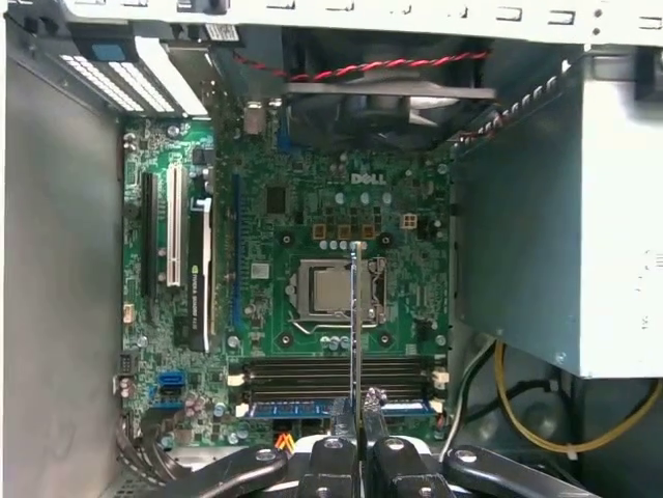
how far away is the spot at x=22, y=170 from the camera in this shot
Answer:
The spot at x=22, y=170 sits about 0.201 metres away.
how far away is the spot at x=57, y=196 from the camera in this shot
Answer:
The spot at x=57, y=196 sits about 0.229 metres away.
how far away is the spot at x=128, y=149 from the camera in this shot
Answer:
The spot at x=128, y=149 sits about 0.300 metres away.
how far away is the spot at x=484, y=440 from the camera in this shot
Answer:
The spot at x=484, y=440 sits about 0.330 metres away.
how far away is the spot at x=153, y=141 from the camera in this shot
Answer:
The spot at x=153, y=141 sits about 0.302 metres away.
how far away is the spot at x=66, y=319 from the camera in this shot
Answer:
The spot at x=66, y=319 sits about 0.238 metres away.
